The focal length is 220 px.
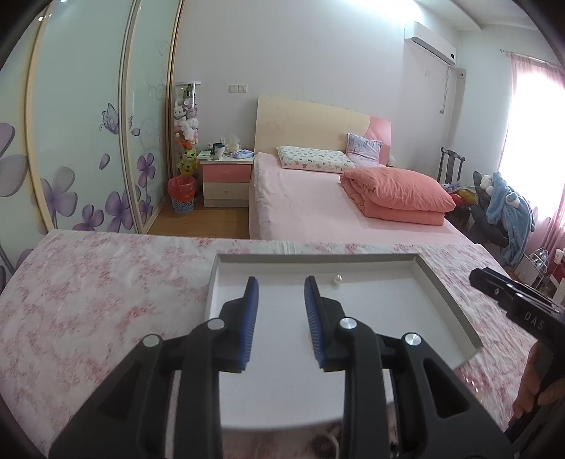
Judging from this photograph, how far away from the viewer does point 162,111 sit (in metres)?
1.530

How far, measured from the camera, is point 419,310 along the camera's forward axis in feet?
0.823

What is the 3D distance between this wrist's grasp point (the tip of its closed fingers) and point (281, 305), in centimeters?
13.0

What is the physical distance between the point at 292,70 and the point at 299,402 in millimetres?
2270

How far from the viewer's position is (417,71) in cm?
168.4

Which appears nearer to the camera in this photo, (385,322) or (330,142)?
(385,322)

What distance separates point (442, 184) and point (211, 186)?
8.476 feet

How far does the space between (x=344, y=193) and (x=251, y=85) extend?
136.0cm

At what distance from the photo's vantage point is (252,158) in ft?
6.054

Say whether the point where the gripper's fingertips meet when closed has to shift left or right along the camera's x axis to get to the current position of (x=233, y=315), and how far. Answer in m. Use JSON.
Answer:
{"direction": "left", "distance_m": 0.021}

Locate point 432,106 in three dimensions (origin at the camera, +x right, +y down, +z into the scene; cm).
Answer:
(193.2, -158.6, 193.9)

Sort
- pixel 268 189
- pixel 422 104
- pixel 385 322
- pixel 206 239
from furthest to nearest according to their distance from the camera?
pixel 422 104, pixel 268 189, pixel 206 239, pixel 385 322

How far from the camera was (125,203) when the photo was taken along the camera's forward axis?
3.898 feet

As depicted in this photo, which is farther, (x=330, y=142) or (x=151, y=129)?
(x=330, y=142)

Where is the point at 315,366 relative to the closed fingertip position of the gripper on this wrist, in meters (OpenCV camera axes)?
(0.034, 0.102, 0.055)

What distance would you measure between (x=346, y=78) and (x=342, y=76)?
0.057 m

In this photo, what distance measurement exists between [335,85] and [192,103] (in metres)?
1.388

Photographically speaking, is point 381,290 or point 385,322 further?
point 381,290

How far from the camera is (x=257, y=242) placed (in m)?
0.357

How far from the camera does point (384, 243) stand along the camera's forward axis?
97.3cm

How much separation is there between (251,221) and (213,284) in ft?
3.890

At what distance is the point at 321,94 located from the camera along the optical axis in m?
1.829

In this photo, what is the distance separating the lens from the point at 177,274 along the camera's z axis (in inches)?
10.63

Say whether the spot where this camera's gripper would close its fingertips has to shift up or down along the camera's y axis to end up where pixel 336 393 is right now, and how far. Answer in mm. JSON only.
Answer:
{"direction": "down", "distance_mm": 121}

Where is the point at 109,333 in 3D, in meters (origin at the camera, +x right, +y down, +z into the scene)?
(-0.197, 0.118, 0.168)

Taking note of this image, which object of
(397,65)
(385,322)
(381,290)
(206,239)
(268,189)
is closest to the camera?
(385,322)

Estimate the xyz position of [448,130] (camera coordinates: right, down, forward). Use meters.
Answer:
(2.336, -1.400, 2.120)
